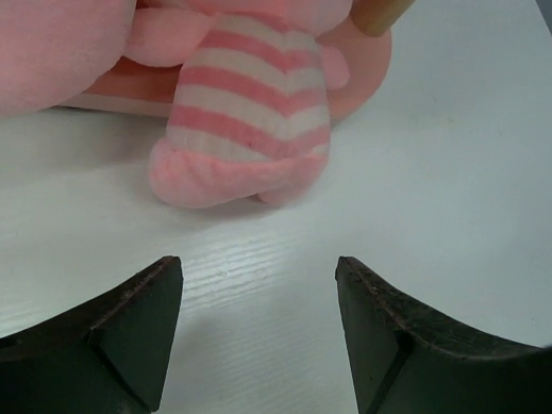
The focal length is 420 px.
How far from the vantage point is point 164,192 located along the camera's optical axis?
20.8cm

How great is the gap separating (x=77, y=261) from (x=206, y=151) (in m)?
0.092

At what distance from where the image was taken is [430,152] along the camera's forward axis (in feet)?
1.086

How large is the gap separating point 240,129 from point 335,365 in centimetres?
15.3

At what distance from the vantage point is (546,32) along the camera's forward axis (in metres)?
0.451

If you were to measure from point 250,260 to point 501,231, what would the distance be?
0.218 meters

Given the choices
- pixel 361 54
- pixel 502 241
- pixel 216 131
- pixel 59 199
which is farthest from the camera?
pixel 502 241

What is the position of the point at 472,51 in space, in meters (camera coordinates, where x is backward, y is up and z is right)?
(-0.391, 0.145, 0.184)

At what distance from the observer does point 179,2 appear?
0.191 m

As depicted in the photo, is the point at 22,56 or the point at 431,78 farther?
the point at 431,78

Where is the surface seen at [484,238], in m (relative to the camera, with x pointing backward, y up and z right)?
(-0.326, -0.025, 0.164)

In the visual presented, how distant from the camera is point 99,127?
0.235 m

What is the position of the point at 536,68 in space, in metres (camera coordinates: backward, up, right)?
(-0.424, 0.141, 0.265)

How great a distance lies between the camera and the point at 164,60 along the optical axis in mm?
193

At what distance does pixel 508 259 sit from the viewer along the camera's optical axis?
1.084 feet

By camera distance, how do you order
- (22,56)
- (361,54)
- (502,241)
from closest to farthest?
(22,56), (361,54), (502,241)

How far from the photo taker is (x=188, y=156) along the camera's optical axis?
18.8 centimetres

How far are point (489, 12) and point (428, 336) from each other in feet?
1.477

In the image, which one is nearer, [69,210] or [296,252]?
[69,210]

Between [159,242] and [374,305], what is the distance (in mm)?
158

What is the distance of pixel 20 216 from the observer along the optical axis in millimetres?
206

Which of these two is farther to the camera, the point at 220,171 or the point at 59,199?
the point at 59,199

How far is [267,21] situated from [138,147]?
104mm
